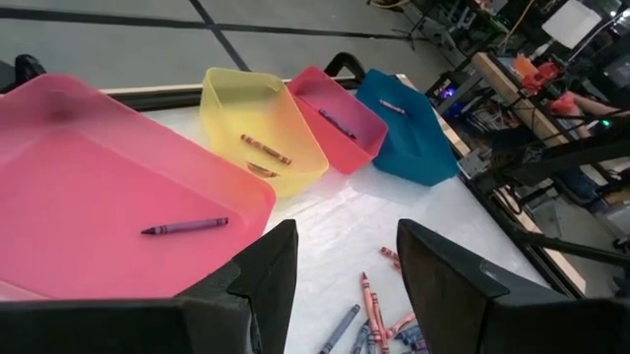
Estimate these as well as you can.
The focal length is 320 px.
### Could you check whether the gripper is right or left of the purple crayon at 213,222 in this image?
A) left
B) right
B

### For the pink tray at 105,177 to reach the location of the purple crayon at 213,222, what distances along the camera's left/right, up/down and forward/back are needed?
A) 10.9 cm to the right, 5.4 cm up and 3.1 cm forward
B) 10.9 cm to the left, 5.4 cm up and 3.1 cm forward
C) 10.9 cm to the right, 5.4 cm down and 3.1 cm forward
D) 10.9 cm to the left, 5.4 cm down and 3.1 cm forward
C

### In the frame, which way do you look from the blue-grey crayon at 350,315 to find the pink tray at 105,177: down or up?
A) down
B) up
B

### Imagine someone sliding the blue-grey crayon at 350,315 over to the purple crayon at 213,222. Right or left, in the image?
A) right
B) left
B

